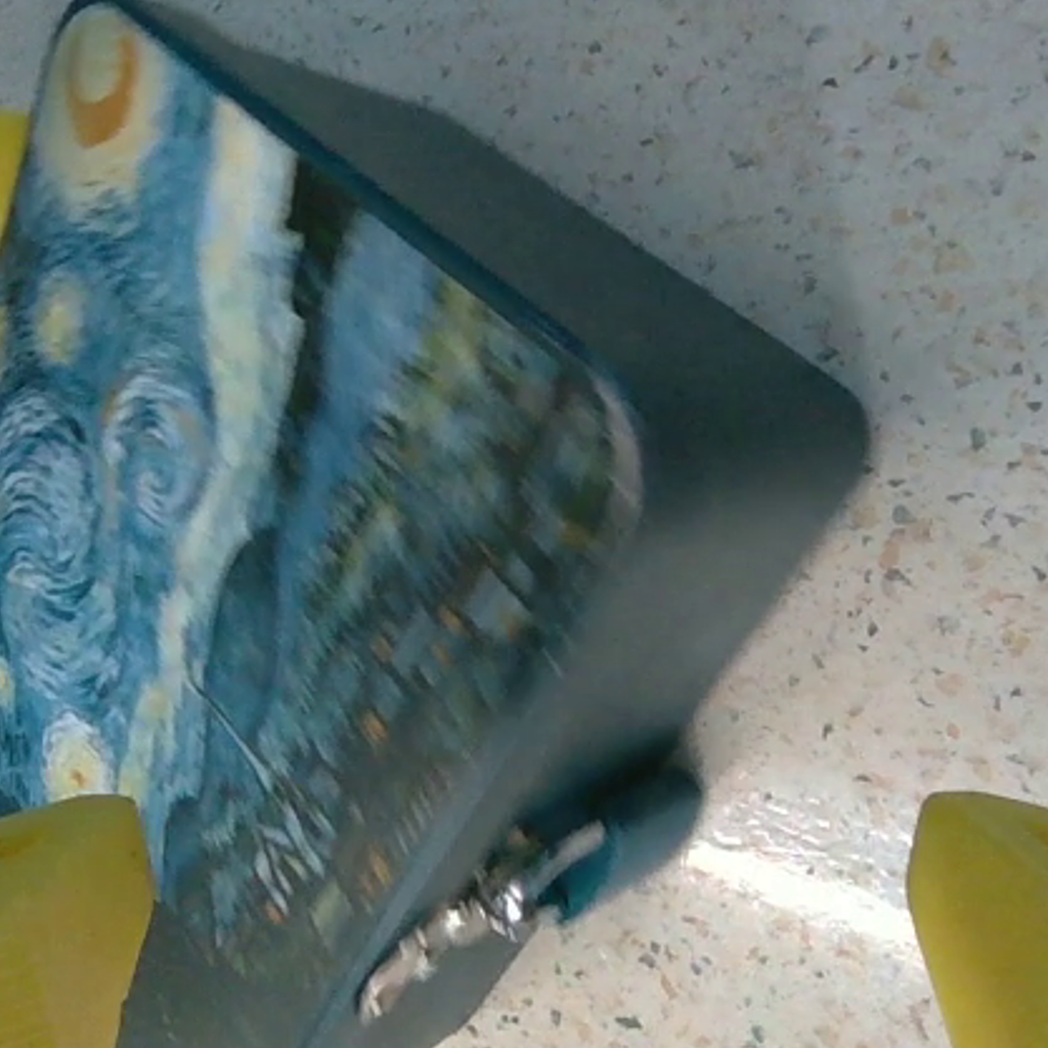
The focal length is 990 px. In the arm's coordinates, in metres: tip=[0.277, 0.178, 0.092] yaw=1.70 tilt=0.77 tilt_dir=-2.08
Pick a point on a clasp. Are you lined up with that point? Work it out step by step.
Clasp: pixel (471, 906)
Spot straight below the gripper: (840, 678)
Offset right in the image: about -0.035 m
Offset up in the image: about -0.029 m
Image right, in the arm's axes = (cos(yaw), sin(yaw)) = (cos(1.70), sin(1.70)) = (-0.129, 0.992)
Image up, in the arm's axes = (-sin(yaw), cos(yaw)) = (-0.992, -0.129)
Move = offset right * image right + offset up * image up = -0.035 * (-0.129, 0.992) + (-0.029) * (-0.992, -0.129) = (0.033, -0.031) m
Goal = tip + move = (0.277, 0.178) + (0.033, -0.031) = (0.310, 0.147) m
Distance to move = sqrt(0.033^2 + (-0.031)^2) = 0.045 m
Lined up (within 0.02 m)? 0.045 >= 0.02, so no
